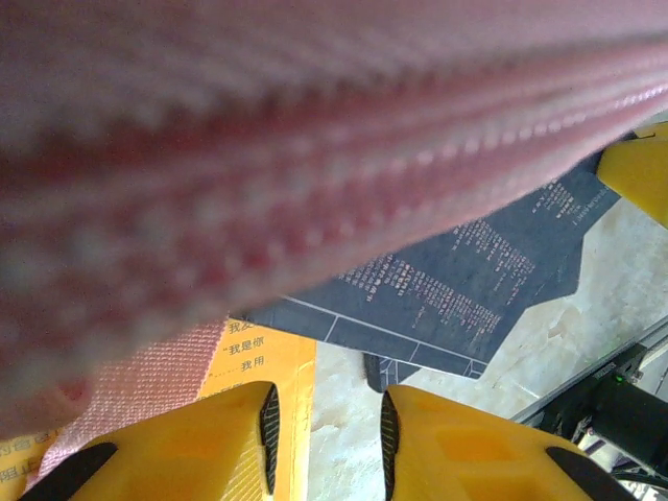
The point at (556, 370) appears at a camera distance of 0.331 m.
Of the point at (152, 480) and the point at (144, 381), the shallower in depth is the point at (152, 480).
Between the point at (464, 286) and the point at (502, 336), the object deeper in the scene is the point at (502, 336).
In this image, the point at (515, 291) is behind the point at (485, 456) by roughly 0.120 m.
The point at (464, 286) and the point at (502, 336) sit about 0.052 m from each other.
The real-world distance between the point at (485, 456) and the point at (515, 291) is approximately 0.135 m.
